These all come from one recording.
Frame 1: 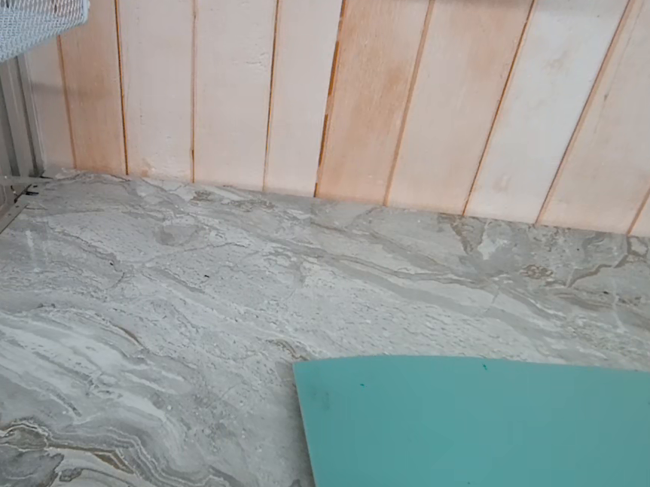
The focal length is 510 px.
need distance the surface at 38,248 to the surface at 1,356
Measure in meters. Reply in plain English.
Going straight from the surface at 38,248 to the surface at 1,356 covers 0.104 metres.
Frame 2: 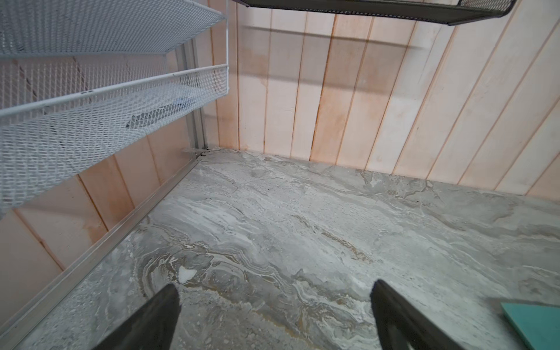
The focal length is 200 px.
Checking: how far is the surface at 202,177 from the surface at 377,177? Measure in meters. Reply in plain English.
The estimated distance from the surface at 377,177 to the surface at 202,177 is 0.362 metres.
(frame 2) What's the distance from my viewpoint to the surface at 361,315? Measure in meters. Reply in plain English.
The depth of the surface at 361,315 is 0.201 metres.
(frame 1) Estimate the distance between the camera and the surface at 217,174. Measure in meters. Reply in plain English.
From the look of it, the surface at 217,174 is 0.487 metres from the camera.
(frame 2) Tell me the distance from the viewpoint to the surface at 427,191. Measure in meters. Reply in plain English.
The scene depth at the surface at 427,191 is 0.392 metres.
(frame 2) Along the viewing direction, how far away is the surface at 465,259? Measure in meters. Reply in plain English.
The estimated depth of the surface at 465,259 from the camera is 0.268 metres.
